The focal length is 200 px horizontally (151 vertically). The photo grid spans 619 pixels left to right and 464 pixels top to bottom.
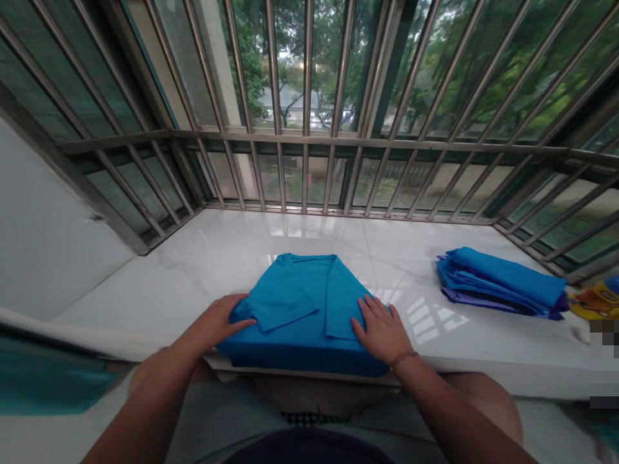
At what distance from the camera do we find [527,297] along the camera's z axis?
1.615ft

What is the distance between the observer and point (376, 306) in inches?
20.82

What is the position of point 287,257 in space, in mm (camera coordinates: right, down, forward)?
(-76, 116, 711)

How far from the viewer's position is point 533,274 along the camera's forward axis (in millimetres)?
520

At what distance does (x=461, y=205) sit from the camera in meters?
0.887

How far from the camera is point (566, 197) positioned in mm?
703

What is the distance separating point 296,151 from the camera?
76.3 cm

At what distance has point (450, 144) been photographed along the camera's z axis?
66.6cm

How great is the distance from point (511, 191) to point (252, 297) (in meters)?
1.174

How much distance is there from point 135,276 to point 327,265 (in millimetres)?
642

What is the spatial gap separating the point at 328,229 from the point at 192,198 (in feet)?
2.345

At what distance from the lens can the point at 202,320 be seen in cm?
43.5

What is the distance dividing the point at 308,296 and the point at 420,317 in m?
1.705

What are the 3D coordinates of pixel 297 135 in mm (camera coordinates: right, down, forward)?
(-43, -461, 700)

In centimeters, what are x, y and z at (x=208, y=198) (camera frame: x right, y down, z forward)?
(-51.9, -23.2, 104.0)

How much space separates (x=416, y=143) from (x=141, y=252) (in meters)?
1.079

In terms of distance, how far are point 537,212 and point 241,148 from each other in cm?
126.8

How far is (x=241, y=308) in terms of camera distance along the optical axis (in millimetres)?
538
